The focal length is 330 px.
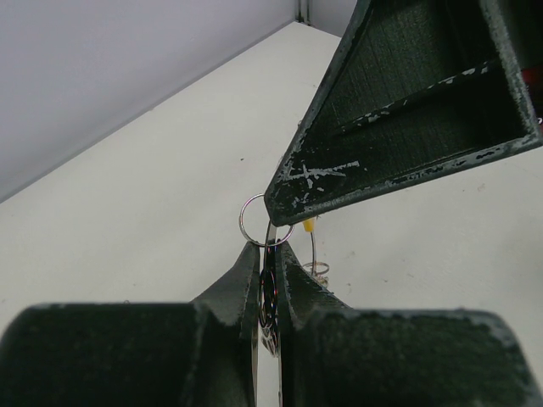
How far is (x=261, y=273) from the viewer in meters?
0.11

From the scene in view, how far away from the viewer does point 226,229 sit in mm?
456

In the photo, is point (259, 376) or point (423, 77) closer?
point (259, 376)

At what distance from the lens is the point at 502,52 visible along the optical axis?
8.5 centimetres

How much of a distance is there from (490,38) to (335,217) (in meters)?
0.37

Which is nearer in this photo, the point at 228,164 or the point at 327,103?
the point at 327,103

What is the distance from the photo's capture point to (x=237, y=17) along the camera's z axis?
2.263ft

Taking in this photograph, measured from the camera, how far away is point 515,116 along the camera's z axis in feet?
0.29

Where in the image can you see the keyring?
(241, 222)

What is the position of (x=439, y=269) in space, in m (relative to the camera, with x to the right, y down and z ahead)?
(0.198, 0.074, 0.390)

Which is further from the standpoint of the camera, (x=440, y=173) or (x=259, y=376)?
(x=440, y=173)

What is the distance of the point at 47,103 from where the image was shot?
52.6 cm

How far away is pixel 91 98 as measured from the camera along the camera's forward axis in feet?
1.87

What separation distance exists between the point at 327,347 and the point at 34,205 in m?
0.62

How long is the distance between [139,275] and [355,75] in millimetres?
399

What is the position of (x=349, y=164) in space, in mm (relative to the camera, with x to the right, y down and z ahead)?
(26, -14, 112)

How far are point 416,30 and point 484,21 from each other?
0.02 meters

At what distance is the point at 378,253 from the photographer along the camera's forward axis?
0.41 m
